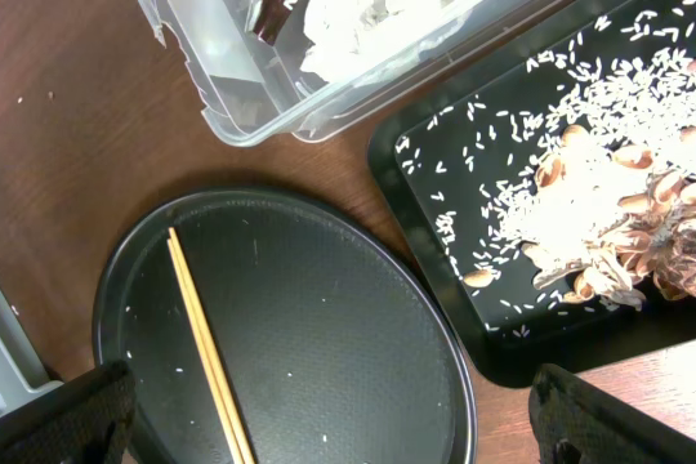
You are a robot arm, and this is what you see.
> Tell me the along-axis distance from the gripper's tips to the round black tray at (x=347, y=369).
That'd be 7.5 in.
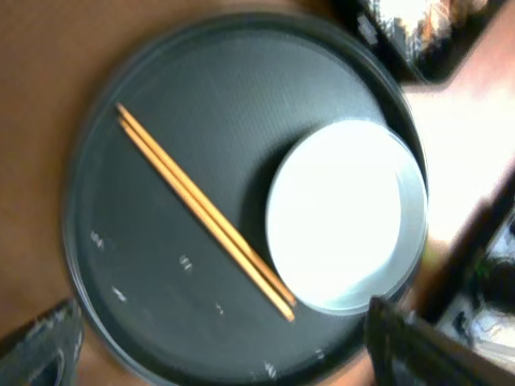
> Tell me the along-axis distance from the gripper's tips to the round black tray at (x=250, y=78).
That'd be 11.0 in.
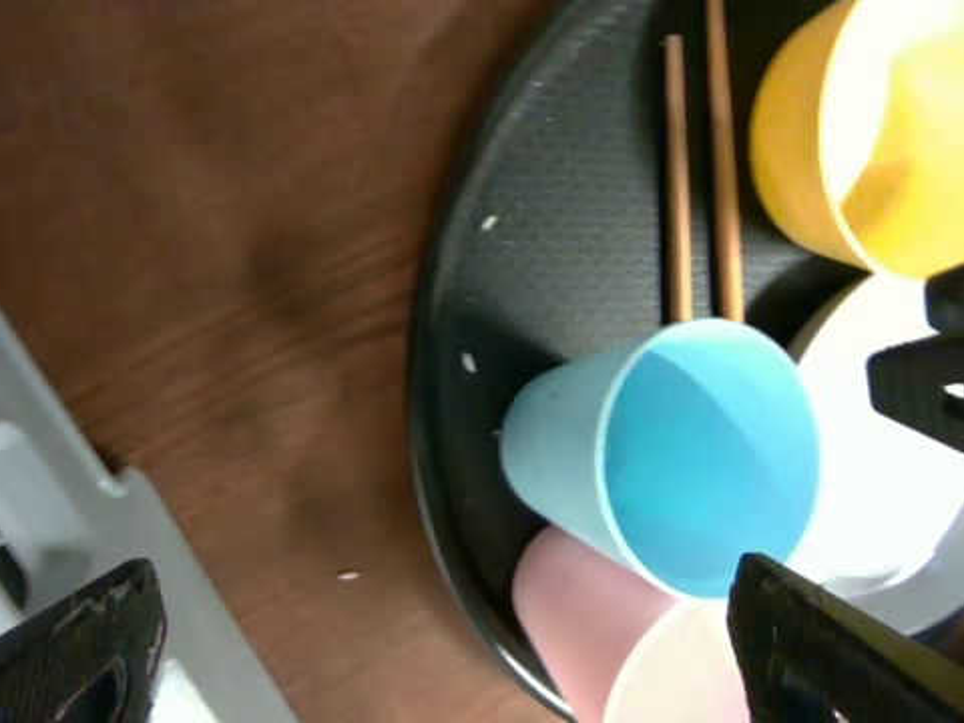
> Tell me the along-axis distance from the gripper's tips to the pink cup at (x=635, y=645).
That'd be 2.2 in.
